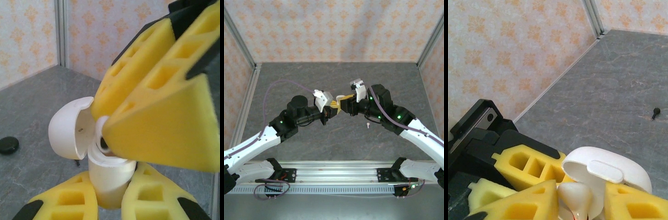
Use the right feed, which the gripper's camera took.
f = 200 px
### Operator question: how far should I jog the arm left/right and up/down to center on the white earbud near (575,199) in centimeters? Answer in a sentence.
I'd say 0.3 centimeters left and 0.6 centimeters down.

